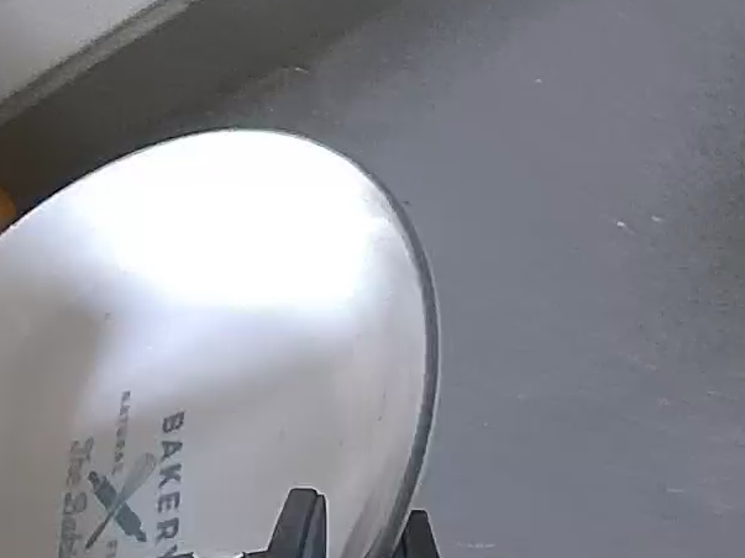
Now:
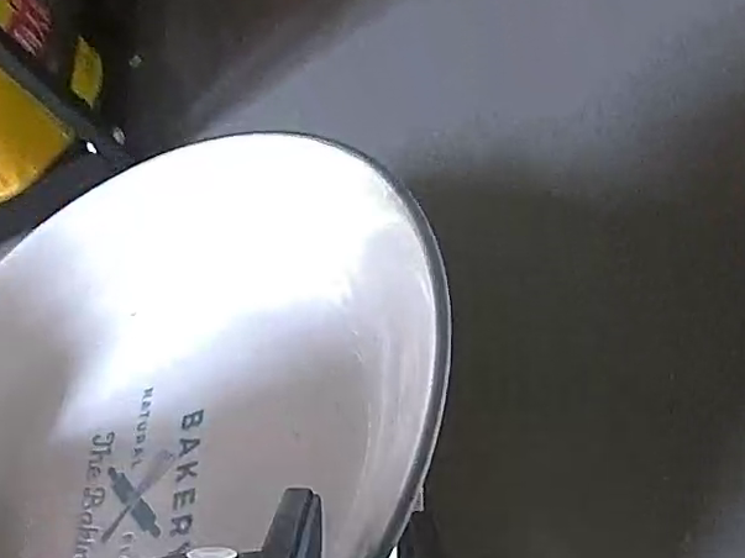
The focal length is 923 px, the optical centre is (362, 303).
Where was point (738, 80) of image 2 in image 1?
out of view
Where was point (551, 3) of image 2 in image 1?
hidden
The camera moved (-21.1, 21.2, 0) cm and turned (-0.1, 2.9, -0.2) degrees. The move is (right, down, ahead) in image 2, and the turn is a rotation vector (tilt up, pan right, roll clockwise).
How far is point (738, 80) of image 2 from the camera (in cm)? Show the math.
Match in image 1: out of view, so can't triangulate
Estimated depth ≈ 28.7 cm
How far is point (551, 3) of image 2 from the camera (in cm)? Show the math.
Match in image 1: hidden, so can't triangulate
Estimated depth ≈ 34.0 cm
